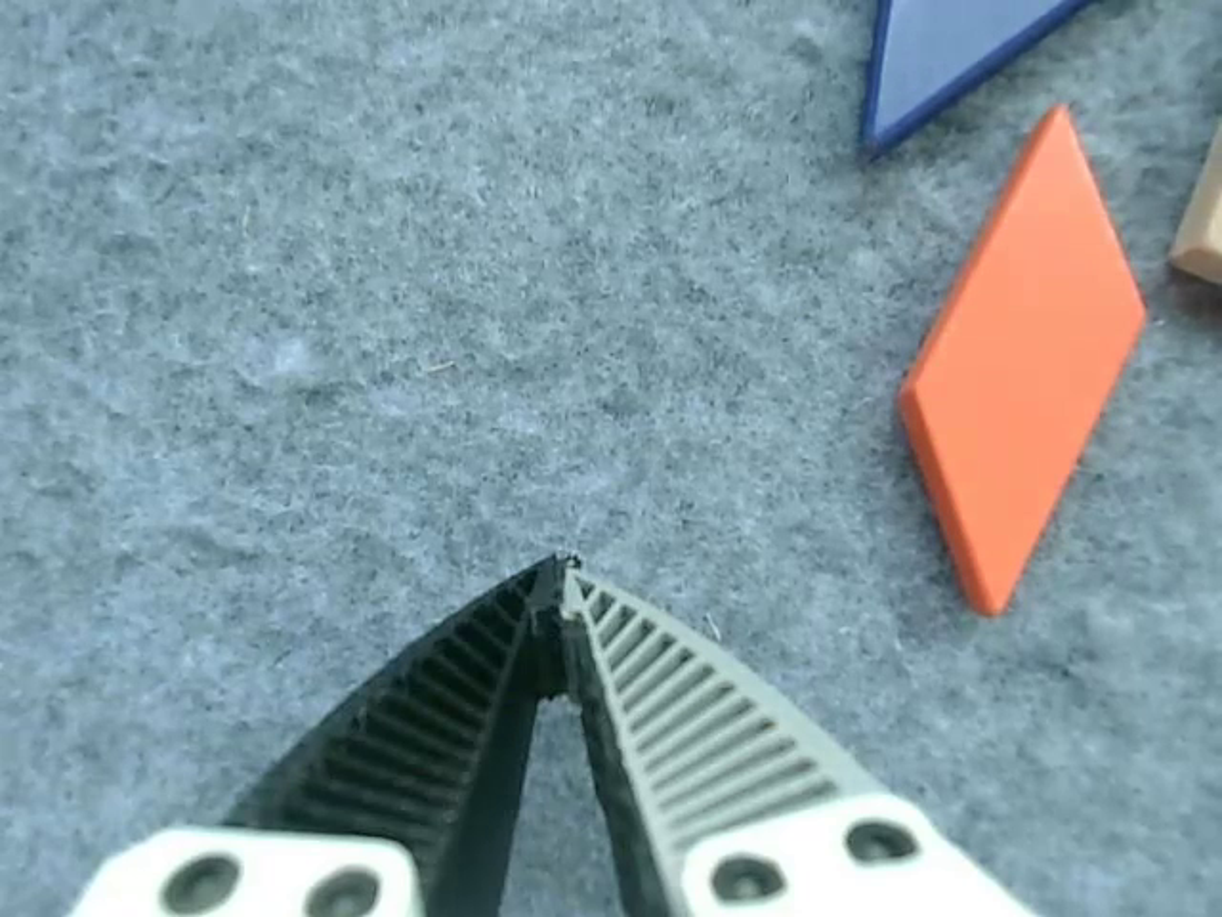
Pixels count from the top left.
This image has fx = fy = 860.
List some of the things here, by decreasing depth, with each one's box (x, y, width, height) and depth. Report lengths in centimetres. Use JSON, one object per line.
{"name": "blue block", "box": [863, 0, 229, 153], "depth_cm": 12.7}
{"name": "beige wooden block", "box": [1170, 126, 52, 159], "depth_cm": 12.3}
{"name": "orange diamond block", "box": [899, 107, 245, 508], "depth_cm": 12.2}

